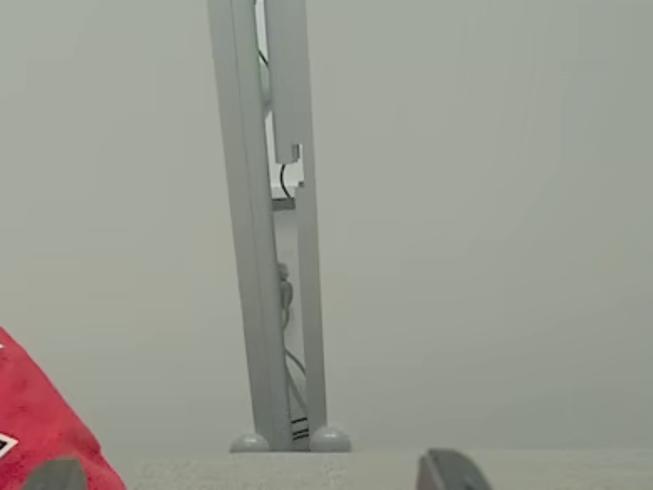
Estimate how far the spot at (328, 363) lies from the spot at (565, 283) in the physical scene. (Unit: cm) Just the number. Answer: 21.2
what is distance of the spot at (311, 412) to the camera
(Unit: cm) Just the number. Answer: 76.5
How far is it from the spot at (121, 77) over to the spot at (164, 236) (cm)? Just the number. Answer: 13.2
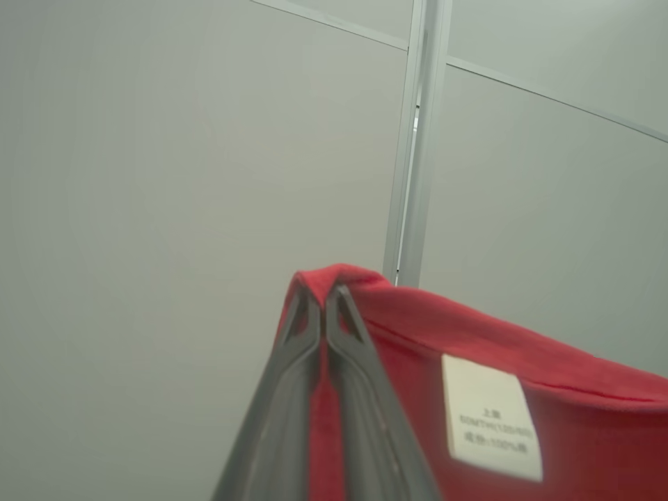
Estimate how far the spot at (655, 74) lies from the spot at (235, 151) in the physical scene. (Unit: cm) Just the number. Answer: 92.9
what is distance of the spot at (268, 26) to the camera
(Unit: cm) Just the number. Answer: 49.3
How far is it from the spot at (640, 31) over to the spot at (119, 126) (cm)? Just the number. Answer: 103.2
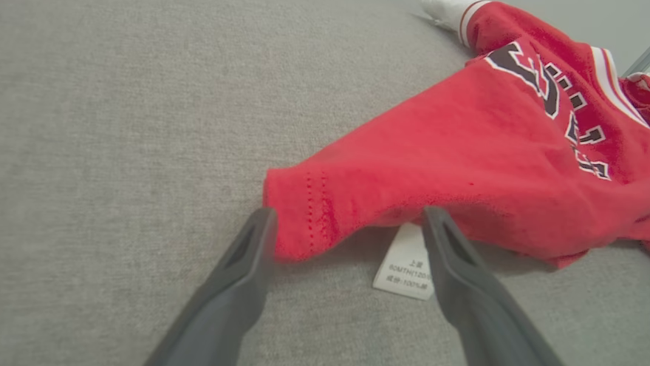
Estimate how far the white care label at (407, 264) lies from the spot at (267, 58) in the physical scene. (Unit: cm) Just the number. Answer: 14.8
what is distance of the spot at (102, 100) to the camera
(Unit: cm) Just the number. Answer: 15.9
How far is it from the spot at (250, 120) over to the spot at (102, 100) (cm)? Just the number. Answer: 6.1
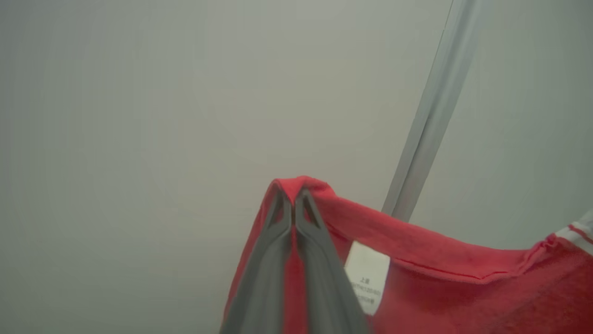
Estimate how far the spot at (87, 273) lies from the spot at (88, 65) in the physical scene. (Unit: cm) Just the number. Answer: 32.0
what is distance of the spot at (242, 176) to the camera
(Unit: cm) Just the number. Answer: 36.6
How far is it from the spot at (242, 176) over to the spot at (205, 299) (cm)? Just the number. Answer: 25.3
